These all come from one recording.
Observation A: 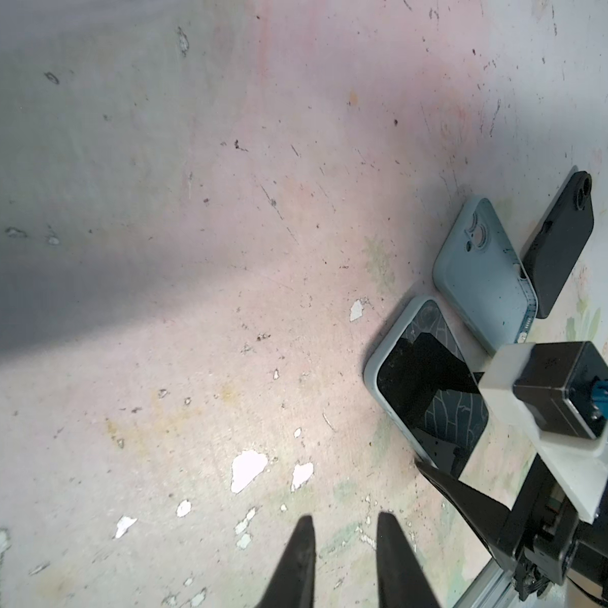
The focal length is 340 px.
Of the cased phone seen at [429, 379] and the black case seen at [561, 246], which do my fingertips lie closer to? the cased phone
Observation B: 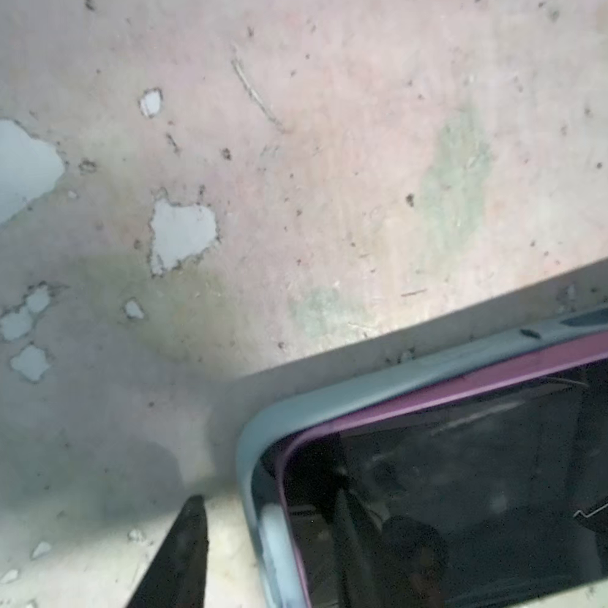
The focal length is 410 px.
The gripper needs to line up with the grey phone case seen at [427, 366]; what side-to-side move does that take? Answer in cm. 3.9 cm right
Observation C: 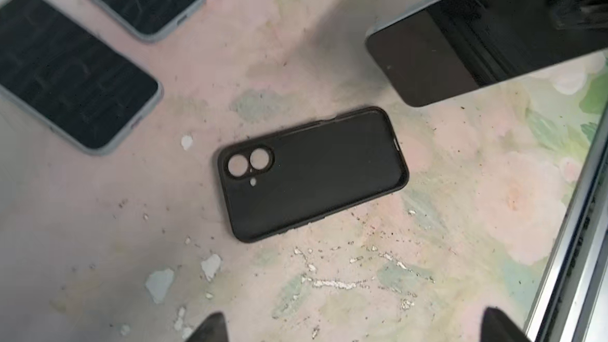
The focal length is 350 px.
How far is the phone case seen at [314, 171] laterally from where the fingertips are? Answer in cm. 2.8 cm left
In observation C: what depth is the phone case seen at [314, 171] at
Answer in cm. 29.5 cm
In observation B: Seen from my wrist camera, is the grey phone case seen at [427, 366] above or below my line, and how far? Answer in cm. 2.6 cm up
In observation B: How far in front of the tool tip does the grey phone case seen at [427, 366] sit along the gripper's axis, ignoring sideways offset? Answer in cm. 1.6 cm
